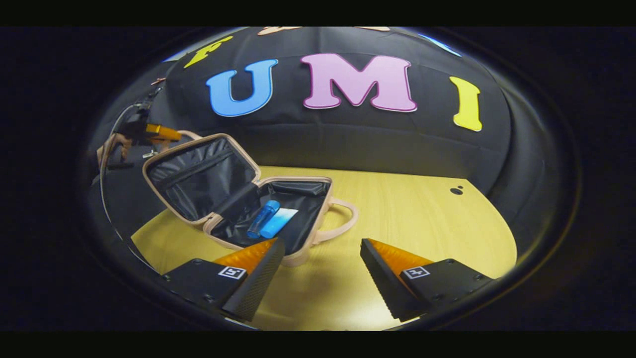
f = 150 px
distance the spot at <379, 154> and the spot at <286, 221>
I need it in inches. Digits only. 17.0
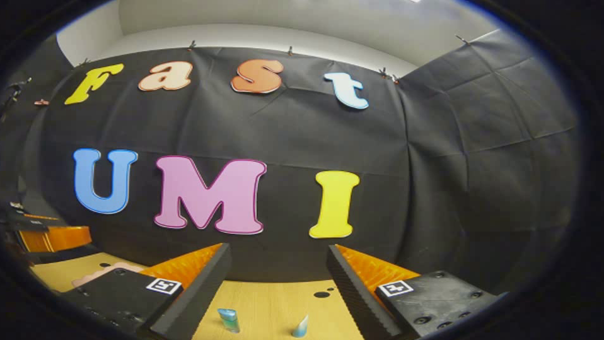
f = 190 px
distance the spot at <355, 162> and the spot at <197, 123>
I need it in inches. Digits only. 22.5
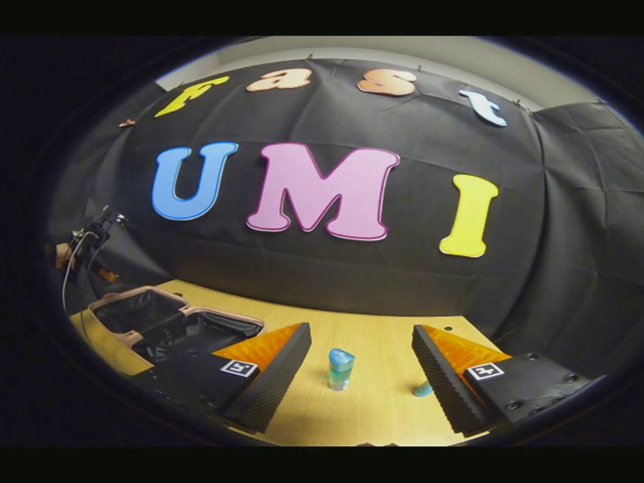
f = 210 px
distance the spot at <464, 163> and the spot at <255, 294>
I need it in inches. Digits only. 31.6
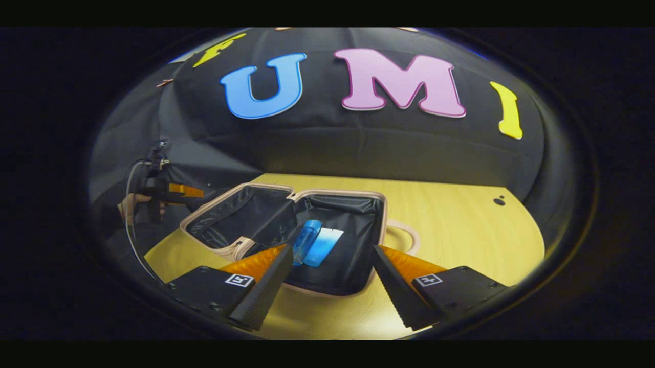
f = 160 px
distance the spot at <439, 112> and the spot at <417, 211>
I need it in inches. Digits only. 14.5
